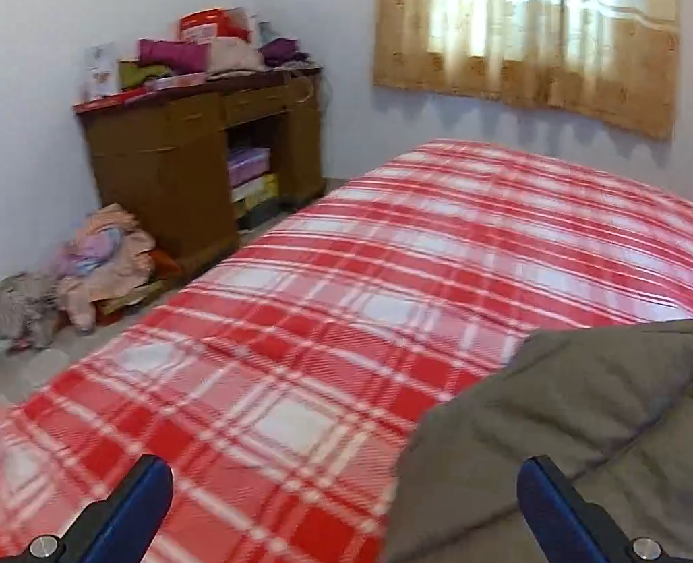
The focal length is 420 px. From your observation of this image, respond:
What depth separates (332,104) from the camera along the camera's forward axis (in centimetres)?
210.8

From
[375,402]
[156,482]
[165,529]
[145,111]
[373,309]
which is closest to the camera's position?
[156,482]

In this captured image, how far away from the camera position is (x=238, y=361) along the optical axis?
32.7cm

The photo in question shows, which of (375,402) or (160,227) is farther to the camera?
(160,227)

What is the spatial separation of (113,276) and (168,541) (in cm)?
139.0

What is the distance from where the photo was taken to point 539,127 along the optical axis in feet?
5.574

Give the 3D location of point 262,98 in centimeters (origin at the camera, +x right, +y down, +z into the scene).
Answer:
(-36.2, -81.3, 168.2)

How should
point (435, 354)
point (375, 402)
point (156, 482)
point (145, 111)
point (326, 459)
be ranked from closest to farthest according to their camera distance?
point (156, 482) < point (326, 459) < point (375, 402) < point (435, 354) < point (145, 111)

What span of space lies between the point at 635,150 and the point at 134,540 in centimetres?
210.7

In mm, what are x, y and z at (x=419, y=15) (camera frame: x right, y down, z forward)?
(339, -1268, 1651)

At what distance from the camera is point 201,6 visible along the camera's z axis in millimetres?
1768

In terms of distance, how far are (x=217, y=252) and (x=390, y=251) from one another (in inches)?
51.03

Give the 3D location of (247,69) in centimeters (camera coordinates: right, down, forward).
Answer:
(-41.9, -92.9, 159.3)

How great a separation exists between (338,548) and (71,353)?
4.584 feet

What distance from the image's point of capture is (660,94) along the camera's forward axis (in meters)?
1.295

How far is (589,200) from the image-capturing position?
738 mm

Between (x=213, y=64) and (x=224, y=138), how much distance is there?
0.362 meters

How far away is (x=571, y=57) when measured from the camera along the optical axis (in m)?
1.437

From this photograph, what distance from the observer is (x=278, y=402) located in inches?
11.36

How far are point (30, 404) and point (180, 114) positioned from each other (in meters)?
1.271

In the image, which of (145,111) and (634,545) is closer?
(634,545)

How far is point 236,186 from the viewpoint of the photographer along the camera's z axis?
1.761m

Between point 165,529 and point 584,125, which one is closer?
point 165,529
